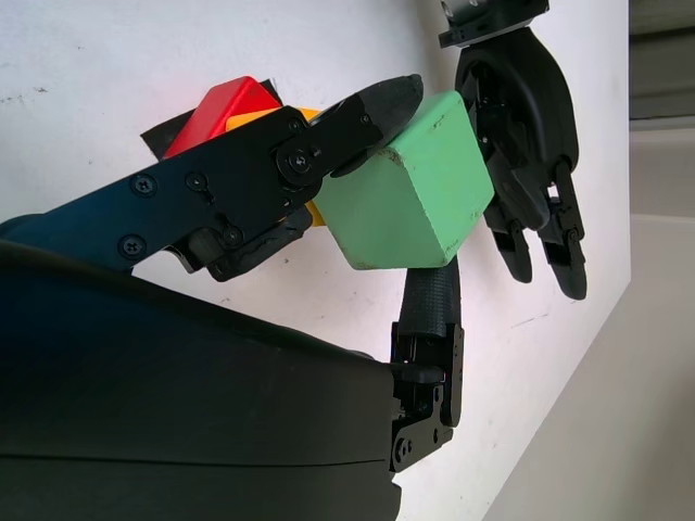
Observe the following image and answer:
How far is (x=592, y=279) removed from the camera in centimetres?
72.6

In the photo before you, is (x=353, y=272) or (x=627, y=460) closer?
(x=353, y=272)

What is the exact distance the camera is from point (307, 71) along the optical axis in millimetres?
281

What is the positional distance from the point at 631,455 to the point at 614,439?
0.03m

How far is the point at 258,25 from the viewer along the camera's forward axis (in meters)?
0.25

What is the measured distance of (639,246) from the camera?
1.09 meters

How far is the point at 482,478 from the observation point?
0.58 m

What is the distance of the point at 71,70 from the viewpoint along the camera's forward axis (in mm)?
196

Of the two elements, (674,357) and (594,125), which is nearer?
(594,125)

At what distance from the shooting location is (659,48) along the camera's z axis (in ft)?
5.33

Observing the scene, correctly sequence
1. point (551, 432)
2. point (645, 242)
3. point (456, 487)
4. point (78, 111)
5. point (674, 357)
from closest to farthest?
point (78, 111) < point (456, 487) < point (551, 432) < point (674, 357) < point (645, 242)

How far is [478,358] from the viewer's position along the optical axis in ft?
1.67

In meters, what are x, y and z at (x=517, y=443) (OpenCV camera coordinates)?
(0.244, 0.276, 0.644)

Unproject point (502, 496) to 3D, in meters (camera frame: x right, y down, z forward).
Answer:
(0.229, 0.369, 0.664)

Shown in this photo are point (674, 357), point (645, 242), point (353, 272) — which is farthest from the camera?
point (645, 242)

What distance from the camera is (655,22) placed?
5.256ft

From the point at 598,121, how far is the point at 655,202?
0.85 meters

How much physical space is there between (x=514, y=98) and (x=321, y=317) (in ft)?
0.68

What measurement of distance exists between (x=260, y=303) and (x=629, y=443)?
2.518ft

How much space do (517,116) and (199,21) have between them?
209mm

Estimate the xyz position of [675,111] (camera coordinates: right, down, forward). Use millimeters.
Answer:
(1205, -568, 1595)

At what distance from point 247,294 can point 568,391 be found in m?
0.70

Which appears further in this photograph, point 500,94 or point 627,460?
point 627,460
